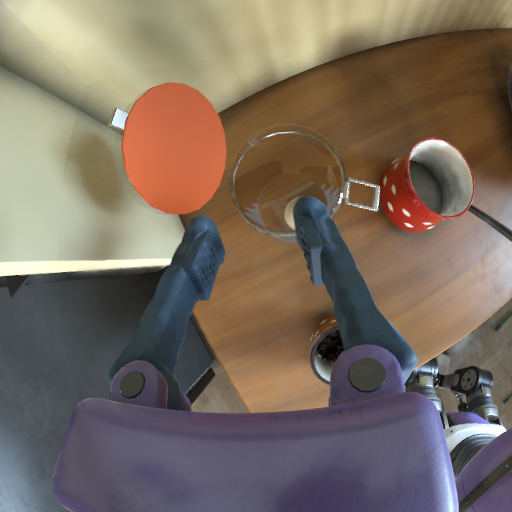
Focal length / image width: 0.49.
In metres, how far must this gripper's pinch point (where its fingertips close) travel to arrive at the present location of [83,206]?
0.144

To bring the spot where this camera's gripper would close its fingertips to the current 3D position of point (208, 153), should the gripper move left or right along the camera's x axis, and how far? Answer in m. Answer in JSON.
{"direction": "left", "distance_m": 0.037}

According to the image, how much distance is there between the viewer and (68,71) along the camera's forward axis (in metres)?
0.146

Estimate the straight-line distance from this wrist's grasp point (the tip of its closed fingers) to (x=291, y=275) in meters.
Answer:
0.196

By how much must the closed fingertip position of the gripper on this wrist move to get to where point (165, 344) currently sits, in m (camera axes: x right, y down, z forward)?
(-0.033, 0.045, -0.053)

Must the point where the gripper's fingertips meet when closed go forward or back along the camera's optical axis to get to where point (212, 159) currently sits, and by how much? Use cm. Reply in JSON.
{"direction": "forward", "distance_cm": 5.0}

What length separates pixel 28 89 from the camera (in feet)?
0.404

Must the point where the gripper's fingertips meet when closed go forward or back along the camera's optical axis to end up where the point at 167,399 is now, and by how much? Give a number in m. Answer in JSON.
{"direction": "back", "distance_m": 0.071}

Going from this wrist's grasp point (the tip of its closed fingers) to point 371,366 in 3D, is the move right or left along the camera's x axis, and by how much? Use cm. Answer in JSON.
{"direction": "right", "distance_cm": 2.7}

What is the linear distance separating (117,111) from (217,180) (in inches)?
3.85

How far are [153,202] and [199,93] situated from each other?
9.0 centimetres

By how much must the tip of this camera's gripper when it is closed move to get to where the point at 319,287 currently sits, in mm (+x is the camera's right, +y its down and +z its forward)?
(81, 54, 180)

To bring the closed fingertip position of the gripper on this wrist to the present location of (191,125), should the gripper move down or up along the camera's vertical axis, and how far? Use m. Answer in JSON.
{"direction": "up", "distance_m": 0.079}

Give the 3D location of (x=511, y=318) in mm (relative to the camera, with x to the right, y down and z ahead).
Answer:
(1520, 372, 917)

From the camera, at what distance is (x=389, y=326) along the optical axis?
0.062 metres

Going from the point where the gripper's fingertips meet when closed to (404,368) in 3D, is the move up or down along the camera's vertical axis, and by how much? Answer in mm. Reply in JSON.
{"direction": "down", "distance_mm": 43}

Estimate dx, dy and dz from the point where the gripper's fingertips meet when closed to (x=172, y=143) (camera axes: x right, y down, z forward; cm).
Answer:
(-5.6, -6.1, 1.4)

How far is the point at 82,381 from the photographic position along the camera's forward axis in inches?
20.04

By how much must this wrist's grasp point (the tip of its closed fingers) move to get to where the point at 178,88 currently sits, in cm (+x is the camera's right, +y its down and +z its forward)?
(-5.4, -10.1, 0.6)
